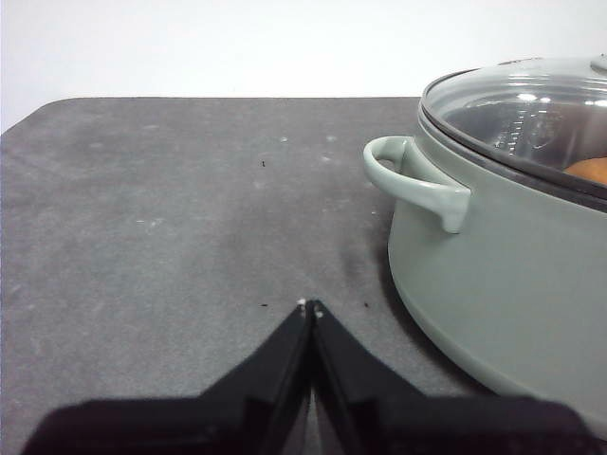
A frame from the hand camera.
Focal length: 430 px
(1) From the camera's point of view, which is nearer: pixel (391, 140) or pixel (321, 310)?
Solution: Pixel (321, 310) sits closer.
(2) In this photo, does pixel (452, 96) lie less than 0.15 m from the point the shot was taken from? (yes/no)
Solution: no
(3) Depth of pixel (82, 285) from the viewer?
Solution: I'd estimate 0.317 m.
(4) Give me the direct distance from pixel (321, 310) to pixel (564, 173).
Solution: It comes to 0.116 m.
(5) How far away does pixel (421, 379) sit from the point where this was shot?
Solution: Looks like 0.254 m.
